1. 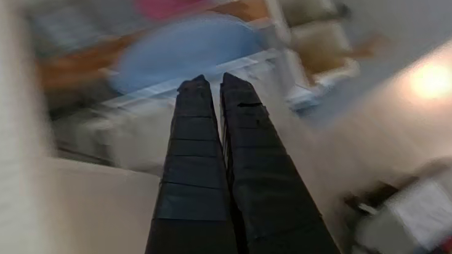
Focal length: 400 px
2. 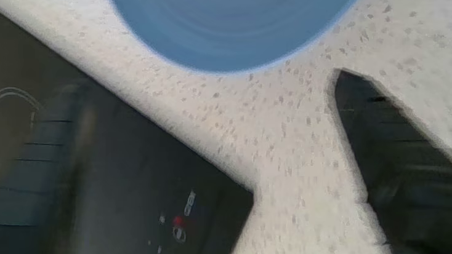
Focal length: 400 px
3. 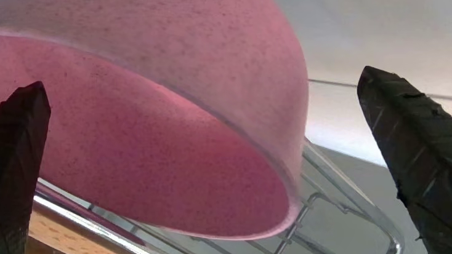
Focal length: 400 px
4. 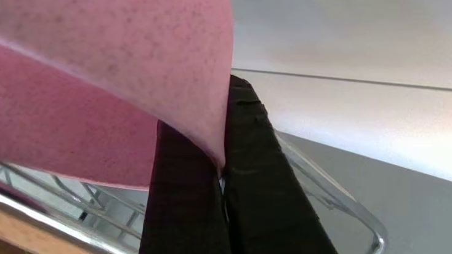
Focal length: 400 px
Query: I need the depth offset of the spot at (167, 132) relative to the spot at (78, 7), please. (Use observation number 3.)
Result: 9.2 cm
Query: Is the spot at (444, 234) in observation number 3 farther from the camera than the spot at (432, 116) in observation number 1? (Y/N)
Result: N
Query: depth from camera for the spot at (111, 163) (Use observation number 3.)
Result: 16.3 cm
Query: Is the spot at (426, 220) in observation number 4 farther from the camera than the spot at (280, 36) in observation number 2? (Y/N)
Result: Y
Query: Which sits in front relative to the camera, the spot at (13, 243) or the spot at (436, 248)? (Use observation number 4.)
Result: The spot at (13, 243)
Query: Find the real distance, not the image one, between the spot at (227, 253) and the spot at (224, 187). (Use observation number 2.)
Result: 4.5 cm
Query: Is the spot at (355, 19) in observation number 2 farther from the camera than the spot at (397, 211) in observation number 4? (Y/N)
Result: N
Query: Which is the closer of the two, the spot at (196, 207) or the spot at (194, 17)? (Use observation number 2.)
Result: The spot at (194, 17)
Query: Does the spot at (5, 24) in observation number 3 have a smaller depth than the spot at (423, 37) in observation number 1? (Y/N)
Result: Y
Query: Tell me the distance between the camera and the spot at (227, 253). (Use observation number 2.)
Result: 26.6 cm
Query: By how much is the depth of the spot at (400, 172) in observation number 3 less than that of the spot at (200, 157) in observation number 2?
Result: 15.9 cm
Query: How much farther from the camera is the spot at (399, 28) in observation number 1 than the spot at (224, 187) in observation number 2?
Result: 17.8 cm
